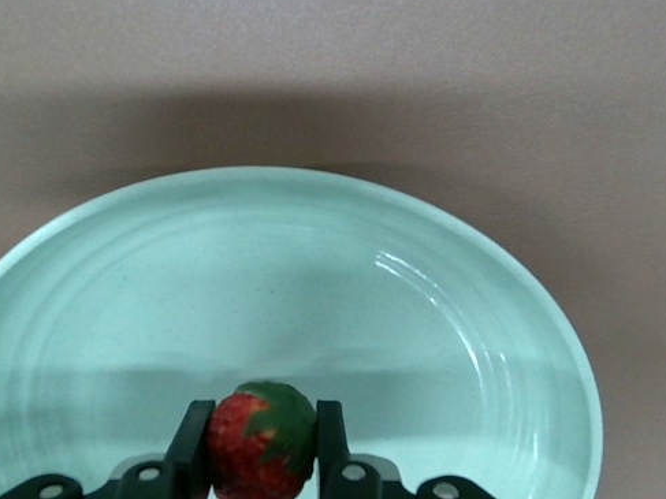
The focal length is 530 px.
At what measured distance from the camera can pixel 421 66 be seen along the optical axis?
0.469 ft

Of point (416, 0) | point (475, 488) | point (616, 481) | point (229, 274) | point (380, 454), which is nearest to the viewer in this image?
point (475, 488)

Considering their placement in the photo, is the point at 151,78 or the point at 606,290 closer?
the point at 151,78

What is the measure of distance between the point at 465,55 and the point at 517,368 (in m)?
0.092

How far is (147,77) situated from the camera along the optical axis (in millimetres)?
139

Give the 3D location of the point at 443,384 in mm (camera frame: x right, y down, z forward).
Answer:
(35, 43, 174)

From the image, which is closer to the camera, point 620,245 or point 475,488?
point 475,488

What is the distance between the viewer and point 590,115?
151mm

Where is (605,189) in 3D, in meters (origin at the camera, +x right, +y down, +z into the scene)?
(0.080, -0.018, 0.160)

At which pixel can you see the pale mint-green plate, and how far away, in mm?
(264, 282), 159 mm

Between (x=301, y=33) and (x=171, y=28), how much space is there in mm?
34

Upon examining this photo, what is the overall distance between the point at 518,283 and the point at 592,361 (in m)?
0.064

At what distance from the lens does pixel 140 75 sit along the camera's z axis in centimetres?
13.8

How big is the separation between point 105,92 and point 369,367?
0.374ft

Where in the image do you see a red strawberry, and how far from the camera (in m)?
(261,449), 0.129 m

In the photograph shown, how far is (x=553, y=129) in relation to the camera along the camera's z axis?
0.499 feet

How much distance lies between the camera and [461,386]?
0.570 ft

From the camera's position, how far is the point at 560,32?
0.466ft

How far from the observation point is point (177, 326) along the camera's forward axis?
16.3 cm
